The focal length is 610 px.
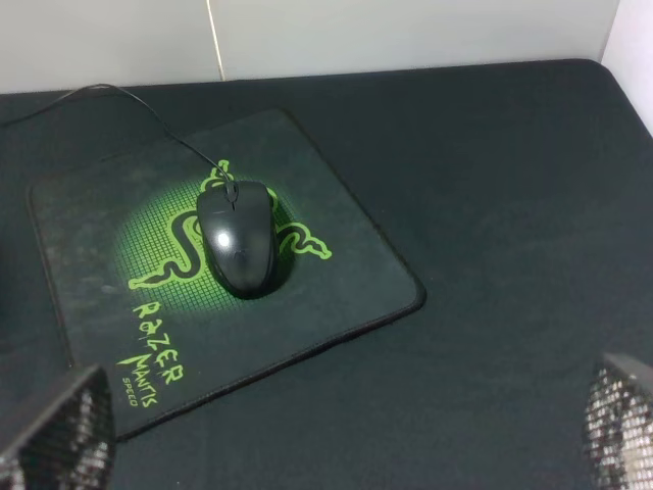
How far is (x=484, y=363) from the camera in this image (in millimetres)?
406

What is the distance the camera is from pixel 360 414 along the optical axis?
1.265 feet

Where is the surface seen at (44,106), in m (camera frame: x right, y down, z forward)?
(-0.277, -0.141, 0.614)

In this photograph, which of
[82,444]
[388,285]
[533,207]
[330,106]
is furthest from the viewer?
[330,106]

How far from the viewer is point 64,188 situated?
532mm

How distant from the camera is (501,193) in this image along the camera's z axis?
20.19 inches

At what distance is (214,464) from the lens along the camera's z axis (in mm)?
368

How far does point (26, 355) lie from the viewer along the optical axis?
0.423 meters

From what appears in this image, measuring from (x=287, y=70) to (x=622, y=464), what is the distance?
22.62 inches

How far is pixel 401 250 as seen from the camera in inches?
18.65

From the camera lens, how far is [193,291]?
1.478 ft

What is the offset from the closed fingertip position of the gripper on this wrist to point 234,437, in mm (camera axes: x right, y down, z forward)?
(-60, 84, 259)

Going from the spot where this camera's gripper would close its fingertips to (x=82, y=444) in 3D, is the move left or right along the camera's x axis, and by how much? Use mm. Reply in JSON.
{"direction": "left", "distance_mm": 45}

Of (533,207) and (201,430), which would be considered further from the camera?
(533,207)

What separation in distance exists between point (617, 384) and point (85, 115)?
23.10 inches

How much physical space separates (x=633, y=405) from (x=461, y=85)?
54.8cm

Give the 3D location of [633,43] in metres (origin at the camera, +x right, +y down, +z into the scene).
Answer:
(0.294, -0.196, 0.591)

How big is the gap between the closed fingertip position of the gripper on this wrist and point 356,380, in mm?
288

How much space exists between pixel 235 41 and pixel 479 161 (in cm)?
26.6

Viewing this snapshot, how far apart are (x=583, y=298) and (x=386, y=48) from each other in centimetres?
32.6

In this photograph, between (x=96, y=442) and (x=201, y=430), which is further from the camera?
(x=201, y=430)

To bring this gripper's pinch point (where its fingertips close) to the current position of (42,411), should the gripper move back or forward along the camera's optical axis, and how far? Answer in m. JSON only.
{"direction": "back", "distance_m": 0.025}

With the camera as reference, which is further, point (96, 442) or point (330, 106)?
point (330, 106)

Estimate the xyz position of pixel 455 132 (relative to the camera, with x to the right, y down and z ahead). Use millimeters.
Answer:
(121, -108, 569)

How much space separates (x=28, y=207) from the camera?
51.8 cm

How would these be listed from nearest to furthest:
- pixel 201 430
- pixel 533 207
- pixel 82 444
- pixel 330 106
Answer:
pixel 82 444 → pixel 201 430 → pixel 533 207 → pixel 330 106

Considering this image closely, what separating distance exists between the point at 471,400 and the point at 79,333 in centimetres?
26.9
